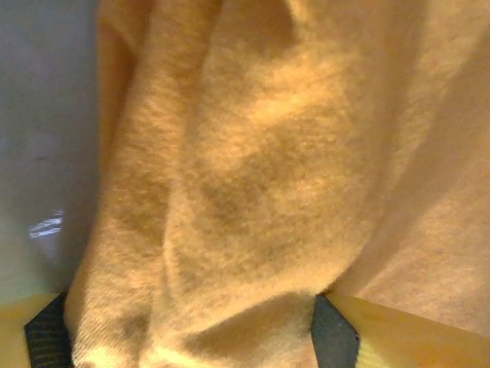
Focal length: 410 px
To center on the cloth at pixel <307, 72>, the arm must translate right.
